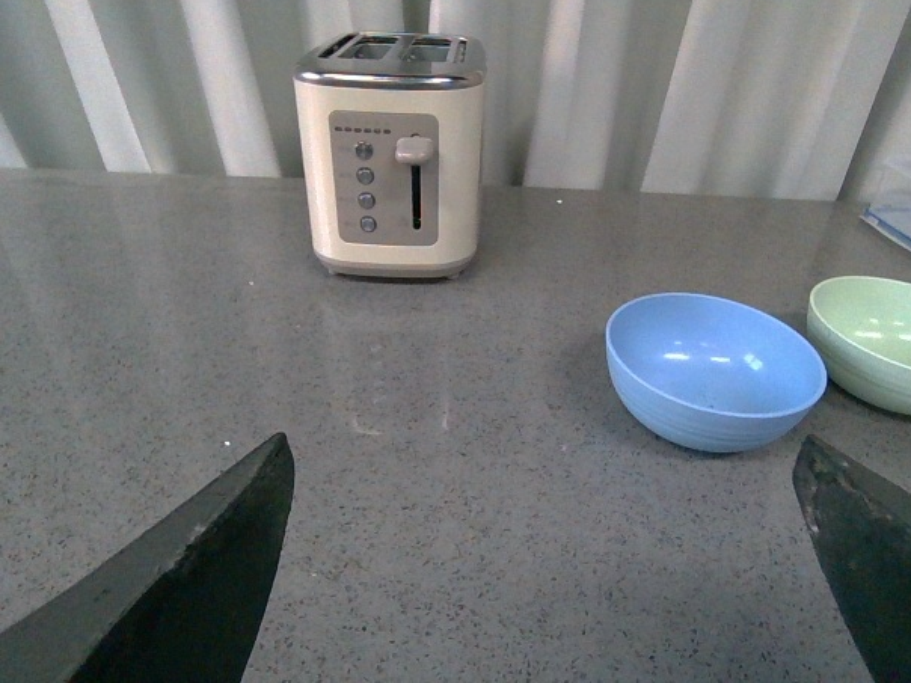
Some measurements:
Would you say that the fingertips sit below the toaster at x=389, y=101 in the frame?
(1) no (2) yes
2
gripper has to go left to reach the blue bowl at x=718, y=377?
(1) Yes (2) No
2
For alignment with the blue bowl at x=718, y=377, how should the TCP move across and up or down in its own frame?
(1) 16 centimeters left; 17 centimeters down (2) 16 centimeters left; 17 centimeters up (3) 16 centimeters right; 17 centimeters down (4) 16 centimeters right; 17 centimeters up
3
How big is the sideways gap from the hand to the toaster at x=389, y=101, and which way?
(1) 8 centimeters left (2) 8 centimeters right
1
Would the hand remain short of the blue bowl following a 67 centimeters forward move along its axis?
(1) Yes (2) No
2
